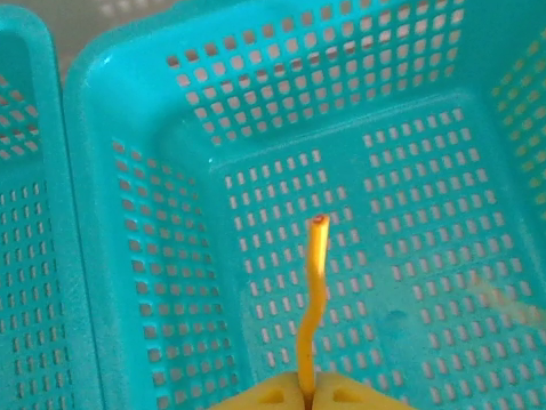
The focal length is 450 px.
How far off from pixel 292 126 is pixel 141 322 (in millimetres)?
161

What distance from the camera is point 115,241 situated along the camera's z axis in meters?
0.209

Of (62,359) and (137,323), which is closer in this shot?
(137,323)

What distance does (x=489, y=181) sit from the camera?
279 millimetres

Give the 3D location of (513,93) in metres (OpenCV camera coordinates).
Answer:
(0.142, -0.066, 0.259)

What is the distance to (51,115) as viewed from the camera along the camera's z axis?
0.226m

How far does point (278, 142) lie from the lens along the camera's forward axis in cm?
30.8

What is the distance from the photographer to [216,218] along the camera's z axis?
0.985ft

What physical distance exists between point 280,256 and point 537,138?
167 millimetres

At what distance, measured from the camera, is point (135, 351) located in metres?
0.194

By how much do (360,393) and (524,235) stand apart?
23.3 cm

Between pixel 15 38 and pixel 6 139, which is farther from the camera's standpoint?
pixel 6 139

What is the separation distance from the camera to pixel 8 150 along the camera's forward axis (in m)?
0.325

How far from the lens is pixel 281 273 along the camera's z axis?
11.27 inches

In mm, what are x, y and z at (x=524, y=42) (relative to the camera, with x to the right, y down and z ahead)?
(137, -88, 239)

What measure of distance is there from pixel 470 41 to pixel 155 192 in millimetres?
204

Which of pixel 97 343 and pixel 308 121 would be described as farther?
pixel 308 121
